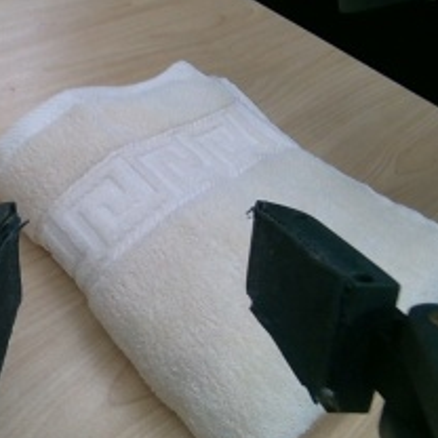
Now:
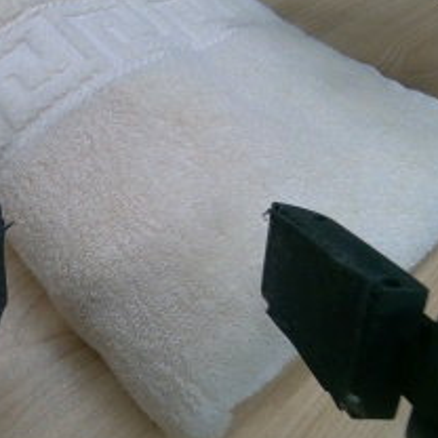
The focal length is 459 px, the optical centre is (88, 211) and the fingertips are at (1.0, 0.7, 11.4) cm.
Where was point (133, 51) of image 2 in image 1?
[188, 183]
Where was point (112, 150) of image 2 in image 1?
[181, 263]
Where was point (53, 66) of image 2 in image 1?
[132, 197]
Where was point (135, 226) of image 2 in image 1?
[202, 320]
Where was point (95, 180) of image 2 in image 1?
[171, 286]
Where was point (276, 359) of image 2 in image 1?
[307, 417]
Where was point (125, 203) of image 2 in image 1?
[193, 303]
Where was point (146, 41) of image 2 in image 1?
[196, 173]
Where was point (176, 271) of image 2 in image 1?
[234, 353]
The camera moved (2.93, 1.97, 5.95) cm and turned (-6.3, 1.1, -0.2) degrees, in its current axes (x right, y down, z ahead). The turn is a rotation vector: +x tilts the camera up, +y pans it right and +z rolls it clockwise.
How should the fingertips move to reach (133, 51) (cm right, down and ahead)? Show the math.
Match in image 1: (188, 183)
Lens distortion: small
Corrected for the turn = (188, 183) rotated by (6.3, -1.1, 0.2) degrees = (180, 132)
Disparity in y = 132 - 51 = 81 px
Pixels from centre = 132 - 211 = -79 px
Depth = (focal length · move down - pixels from centre · move ahead) / disparity = (459 · 1.97 - (-79) · 5.95) / 81 = (904.23 - (-470.05)) / 81 = 1374.28 / 81 = 17.0 cm
Right of the camera = (x - centre x) · depth / focal length = (133 - 88) · 17.0 / 459 = 1.7 cm
Down from the camera = (y - centre y) · depth / focal length = (51 - 211) · 17.0 / 459 = -5.9 cm
Offset = (right, down, depth) - fingertips = (1.7, -5.9, 17.0) - (1.0, 0.7, 11.4) = (0.7, -6.6, 5.6) cm
Would closing now pinch that exact spot? no
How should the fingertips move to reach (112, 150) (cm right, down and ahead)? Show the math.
Match in image 1: (181, 263)
Lens distortion: small
Corrected for the turn = (181, 263) rotated by (6.3, -1.1, 0.2) degrees = (171, 213)
Disparity in y = 213 - 150 = 63 px
Pixels from centre = 213 - 211 = 2 px
Depth = (focal length · move down - pixels from centre · move ahead) / disparity = (459 · 1.97 - 2 · 5.95) / 63 = (904.23 - 11.9) / 63 = 892.33 / 63 = 14.2 cm
Right of the camera = (x - centre x) · depth / focal length = (112 - 88) · 14.2 / 459 = 0.7 cm
Down from the camera = (y - centre y) · depth / focal length = (150 - 211) · 14.2 / 459 = -1.9 cm
Offset = (right, down, depth) - fingertips = (0.7, -1.9, 14.2) - (1.0, 0.7, 11.4) = (-0.3, -2.6, 2.8) cm
Would closing now pinch that exact spot? no
